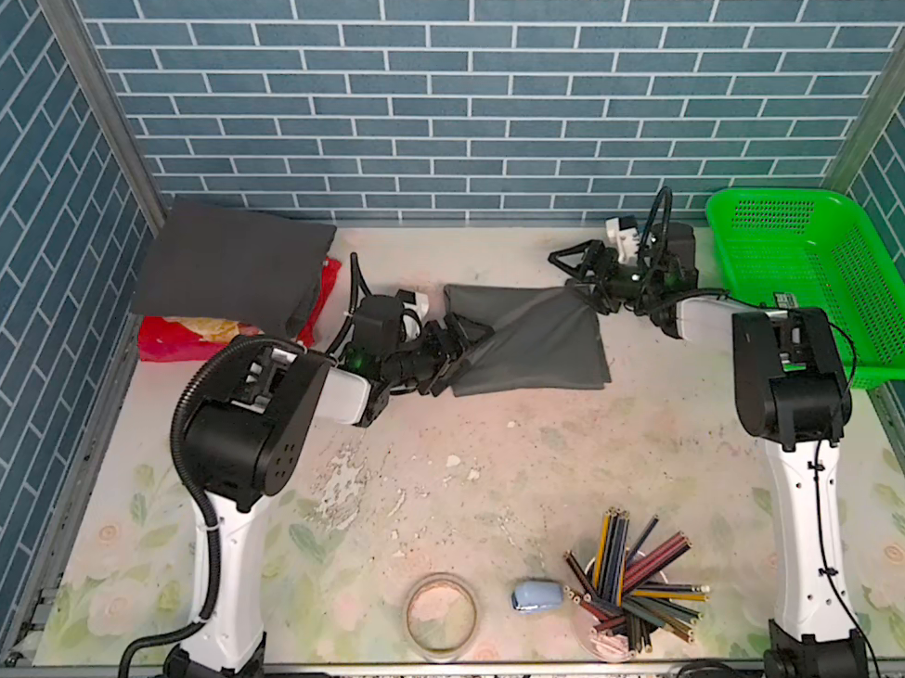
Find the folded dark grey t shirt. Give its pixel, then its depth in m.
(213, 260), 1.006 m
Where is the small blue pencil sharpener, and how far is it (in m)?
(527, 597), 0.793 m
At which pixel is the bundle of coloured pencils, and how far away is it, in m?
(622, 584), 0.760 m
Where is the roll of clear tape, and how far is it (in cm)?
(442, 617), 81.7 cm
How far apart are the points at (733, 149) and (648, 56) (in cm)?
25.5
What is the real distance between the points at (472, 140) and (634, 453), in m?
0.554
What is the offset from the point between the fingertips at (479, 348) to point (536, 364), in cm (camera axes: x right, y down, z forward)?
8.7, 2.5, 1.5
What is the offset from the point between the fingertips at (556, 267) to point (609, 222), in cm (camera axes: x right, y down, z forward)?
8.3, -7.2, -0.9
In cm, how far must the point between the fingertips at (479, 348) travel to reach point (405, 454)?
18.7
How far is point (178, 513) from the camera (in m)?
0.902
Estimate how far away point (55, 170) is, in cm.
95.1
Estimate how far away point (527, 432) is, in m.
0.979
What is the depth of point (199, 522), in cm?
59.2
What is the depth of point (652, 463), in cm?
95.0
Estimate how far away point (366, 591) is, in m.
0.839
